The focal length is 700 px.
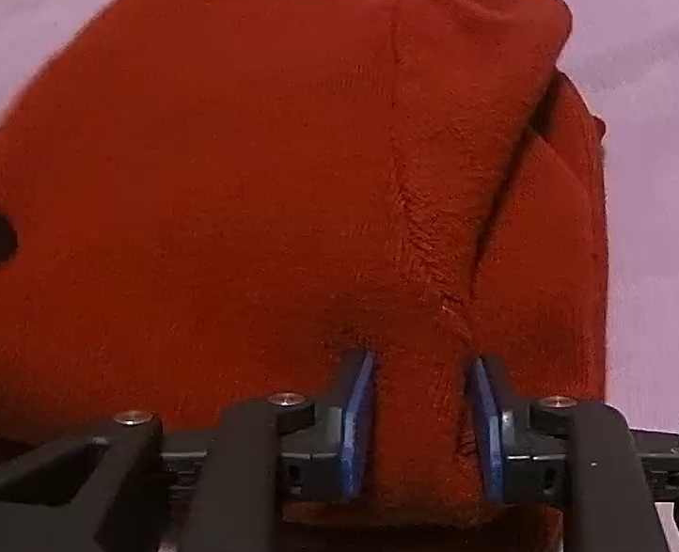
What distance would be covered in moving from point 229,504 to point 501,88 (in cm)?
16.4

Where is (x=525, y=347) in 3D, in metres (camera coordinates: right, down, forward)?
(0.042, 0.017, 0.158)

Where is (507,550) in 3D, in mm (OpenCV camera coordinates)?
(34, 59, 139)

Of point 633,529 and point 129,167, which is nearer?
point 633,529

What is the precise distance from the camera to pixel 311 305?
0.530 ft

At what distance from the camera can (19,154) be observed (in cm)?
23.3

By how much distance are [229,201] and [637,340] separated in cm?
11.7

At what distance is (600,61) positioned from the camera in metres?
0.270

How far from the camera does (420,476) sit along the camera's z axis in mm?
127

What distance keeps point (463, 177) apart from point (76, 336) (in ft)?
0.360

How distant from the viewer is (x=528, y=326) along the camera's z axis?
0.160 metres

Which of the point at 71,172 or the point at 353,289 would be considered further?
the point at 71,172

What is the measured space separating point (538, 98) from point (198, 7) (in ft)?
0.560

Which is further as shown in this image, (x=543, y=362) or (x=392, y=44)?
(x=392, y=44)

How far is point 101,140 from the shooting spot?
0.228 m

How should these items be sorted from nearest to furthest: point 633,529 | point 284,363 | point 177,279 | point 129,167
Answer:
point 633,529
point 284,363
point 177,279
point 129,167

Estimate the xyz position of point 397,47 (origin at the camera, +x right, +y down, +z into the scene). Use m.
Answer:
(0.018, -0.074, 0.220)

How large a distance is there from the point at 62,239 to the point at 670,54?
244mm

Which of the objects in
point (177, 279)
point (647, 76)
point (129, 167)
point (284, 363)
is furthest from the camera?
point (647, 76)

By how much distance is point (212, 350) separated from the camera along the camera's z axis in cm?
16.4

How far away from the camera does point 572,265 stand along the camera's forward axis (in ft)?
0.573

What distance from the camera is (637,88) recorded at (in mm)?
252
